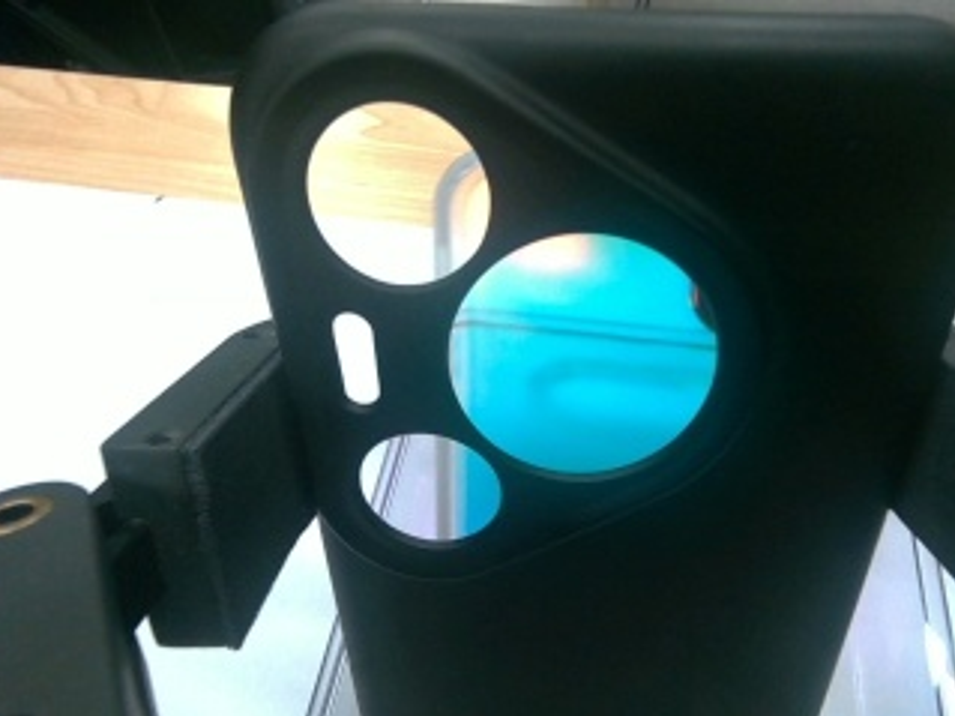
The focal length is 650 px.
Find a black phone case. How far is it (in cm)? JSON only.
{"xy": [776, 142], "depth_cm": 6.5}
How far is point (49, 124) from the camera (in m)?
0.338
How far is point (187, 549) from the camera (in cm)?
6.8
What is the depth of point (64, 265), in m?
0.255
